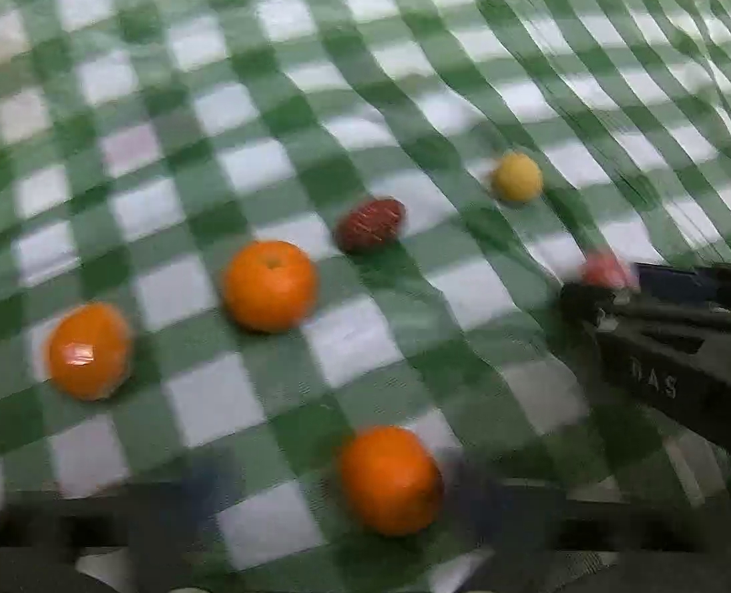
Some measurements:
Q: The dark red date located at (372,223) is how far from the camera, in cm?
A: About 22 centimetres.
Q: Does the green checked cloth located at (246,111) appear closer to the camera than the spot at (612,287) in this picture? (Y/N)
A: N.
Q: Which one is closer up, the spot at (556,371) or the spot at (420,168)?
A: The spot at (556,371).
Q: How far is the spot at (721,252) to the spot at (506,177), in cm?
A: About 14 centimetres.
